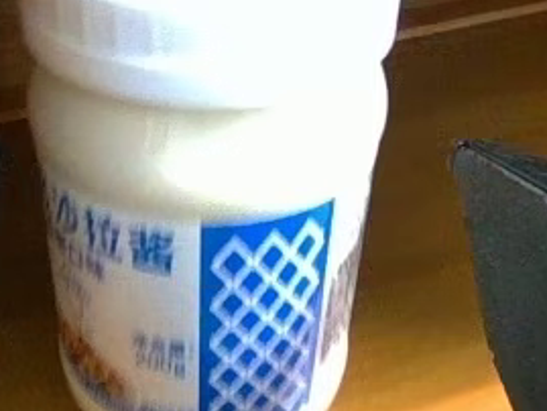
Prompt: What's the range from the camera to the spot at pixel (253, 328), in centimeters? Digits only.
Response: 12.9

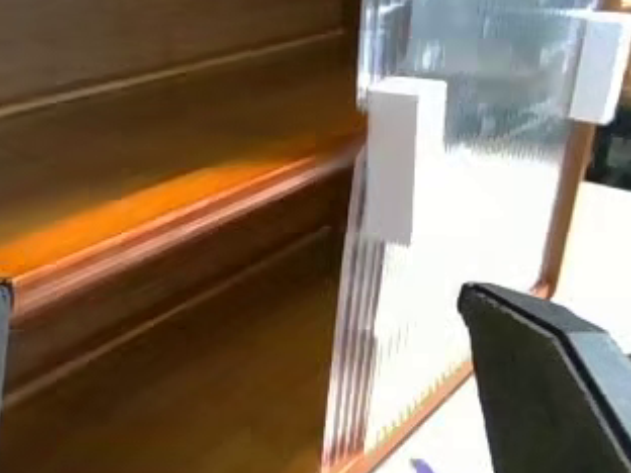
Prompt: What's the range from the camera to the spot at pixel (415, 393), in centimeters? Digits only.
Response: 39.9

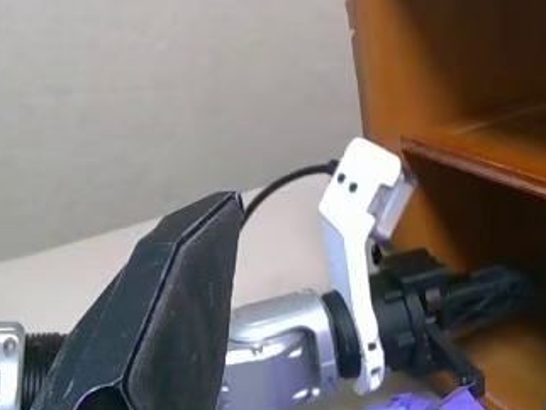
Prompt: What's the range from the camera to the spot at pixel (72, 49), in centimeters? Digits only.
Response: 76.5

